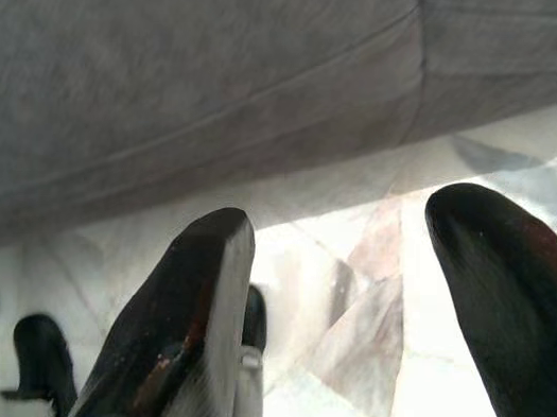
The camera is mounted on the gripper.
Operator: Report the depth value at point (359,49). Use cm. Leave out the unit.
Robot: 27.8
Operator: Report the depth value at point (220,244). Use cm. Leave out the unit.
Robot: 7.3
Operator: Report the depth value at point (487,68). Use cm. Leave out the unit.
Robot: 31.2
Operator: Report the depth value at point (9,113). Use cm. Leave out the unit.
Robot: 25.1
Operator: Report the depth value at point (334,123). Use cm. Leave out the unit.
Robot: 33.7
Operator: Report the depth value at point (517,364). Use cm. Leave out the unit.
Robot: 6.5
